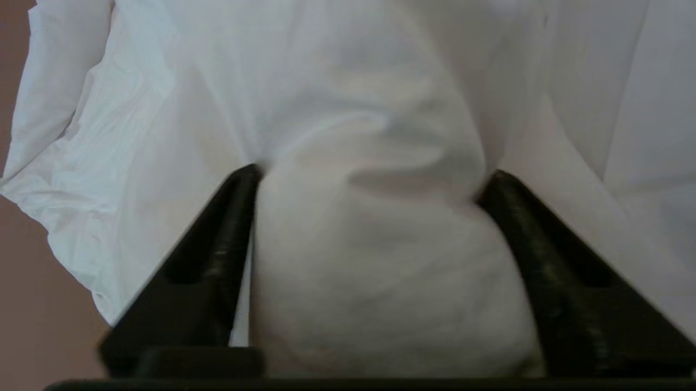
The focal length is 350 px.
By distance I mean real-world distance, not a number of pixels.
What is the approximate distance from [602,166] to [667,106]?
28 millimetres

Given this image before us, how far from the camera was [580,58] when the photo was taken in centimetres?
15.1

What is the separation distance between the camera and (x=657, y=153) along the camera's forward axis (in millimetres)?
127

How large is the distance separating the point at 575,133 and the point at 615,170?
0.89 inches

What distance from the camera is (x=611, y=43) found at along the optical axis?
0.142 metres

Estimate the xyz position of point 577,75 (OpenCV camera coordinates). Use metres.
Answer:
(0.098, -0.053, 0.151)

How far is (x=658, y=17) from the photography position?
130mm

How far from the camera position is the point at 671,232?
0.123 meters

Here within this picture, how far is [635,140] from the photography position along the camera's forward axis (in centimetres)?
13.3

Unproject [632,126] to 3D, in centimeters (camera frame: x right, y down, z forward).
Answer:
(10.8, -2.7, 13.4)

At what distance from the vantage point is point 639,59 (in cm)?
13.4

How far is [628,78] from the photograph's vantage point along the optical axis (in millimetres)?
136

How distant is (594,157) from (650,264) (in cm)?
4.5

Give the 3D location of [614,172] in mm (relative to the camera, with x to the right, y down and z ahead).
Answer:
(104, -10, 137)

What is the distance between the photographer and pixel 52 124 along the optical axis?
1.597 ft
